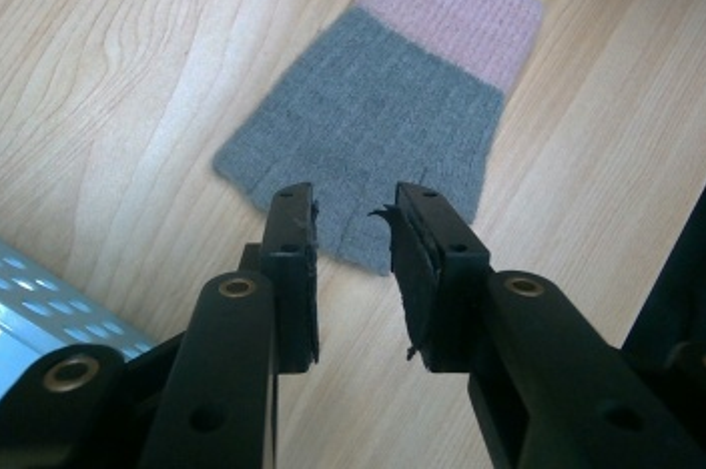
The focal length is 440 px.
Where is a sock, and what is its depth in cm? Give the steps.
Position in the image: (376, 115)
Endpoints: (320, 38), (482, 175)
Size in pixels = √((482 - 320)² + (175 - 38)²) = 212 px
True size ≈ 10.1 cm
Distance from the camera = focal length × true size / size in pixels = 440 × 10.1 / 212 = 21.0 cm
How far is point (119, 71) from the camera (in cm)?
19.9
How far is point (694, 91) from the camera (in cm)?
22.7
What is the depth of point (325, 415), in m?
0.19
